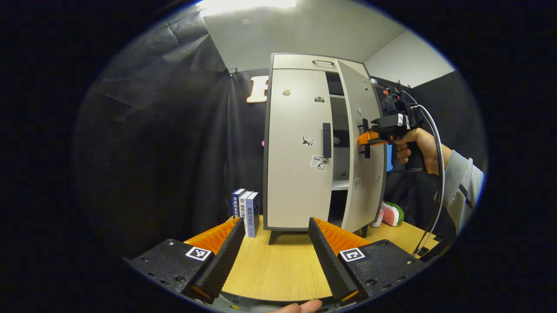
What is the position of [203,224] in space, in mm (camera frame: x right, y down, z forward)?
(-445, 444, 661)

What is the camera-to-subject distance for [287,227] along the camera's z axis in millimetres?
508

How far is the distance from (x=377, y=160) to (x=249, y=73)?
3.825 ft

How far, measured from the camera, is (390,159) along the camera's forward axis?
789 mm

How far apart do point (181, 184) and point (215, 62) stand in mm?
850

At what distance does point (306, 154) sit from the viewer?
494 millimetres

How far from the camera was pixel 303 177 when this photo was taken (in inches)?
19.53

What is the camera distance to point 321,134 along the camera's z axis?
0.490 meters

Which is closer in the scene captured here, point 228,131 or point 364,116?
point 364,116

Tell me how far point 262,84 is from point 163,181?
981 mm

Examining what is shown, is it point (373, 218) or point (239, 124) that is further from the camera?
point (239, 124)

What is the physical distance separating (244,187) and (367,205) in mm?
787

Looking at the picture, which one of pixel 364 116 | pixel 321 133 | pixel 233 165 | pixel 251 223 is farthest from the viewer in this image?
pixel 233 165

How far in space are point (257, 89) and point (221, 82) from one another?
0.283 m

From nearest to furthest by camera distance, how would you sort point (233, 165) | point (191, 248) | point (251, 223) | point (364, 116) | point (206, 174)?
point (191, 248), point (364, 116), point (251, 223), point (206, 174), point (233, 165)

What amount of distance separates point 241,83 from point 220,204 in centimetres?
108.0

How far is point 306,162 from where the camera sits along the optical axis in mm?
494

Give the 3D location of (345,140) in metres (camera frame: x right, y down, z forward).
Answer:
(0.408, -0.128, 0.767)

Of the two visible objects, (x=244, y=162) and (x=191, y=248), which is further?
(x=244, y=162)

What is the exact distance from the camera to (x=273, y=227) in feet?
1.673

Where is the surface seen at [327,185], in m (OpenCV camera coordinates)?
(0.188, 0.113, 0.490)

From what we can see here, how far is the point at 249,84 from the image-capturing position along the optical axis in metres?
0.958

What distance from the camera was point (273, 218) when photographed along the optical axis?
1.666 feet
